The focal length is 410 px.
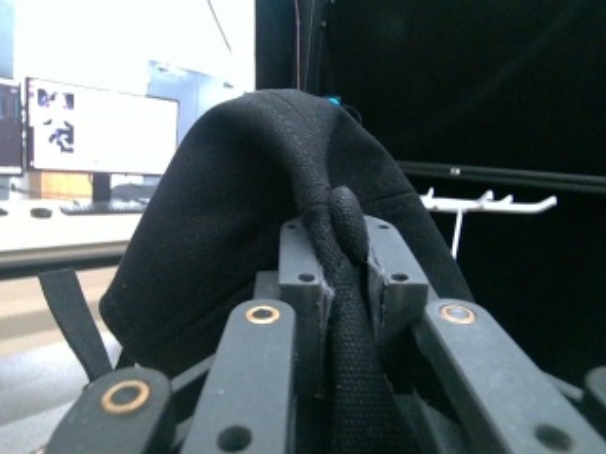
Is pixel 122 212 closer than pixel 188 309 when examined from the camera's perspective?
No

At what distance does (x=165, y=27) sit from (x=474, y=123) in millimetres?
2430

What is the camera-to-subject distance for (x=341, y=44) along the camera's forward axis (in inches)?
54.70

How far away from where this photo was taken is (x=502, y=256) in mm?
1126

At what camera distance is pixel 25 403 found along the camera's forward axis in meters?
1.56

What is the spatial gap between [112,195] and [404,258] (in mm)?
2091

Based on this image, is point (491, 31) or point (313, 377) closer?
point (313, 377)

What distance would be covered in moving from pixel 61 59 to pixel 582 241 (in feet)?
8.74

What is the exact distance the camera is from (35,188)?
1771mm

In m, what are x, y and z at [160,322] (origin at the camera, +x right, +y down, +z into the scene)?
(-0.049, 0.033, 0.140)

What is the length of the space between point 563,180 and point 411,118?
0.45 metres

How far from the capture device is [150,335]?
0.468ft

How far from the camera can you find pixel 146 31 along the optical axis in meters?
2.69

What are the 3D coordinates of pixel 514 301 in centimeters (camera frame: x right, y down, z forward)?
(56.8, 20.2, 111.9)

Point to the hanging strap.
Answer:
(72, 314)

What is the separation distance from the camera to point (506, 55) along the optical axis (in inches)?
42.15

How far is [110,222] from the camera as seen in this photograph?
1539 millimetres

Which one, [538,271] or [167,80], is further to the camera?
[167,80]
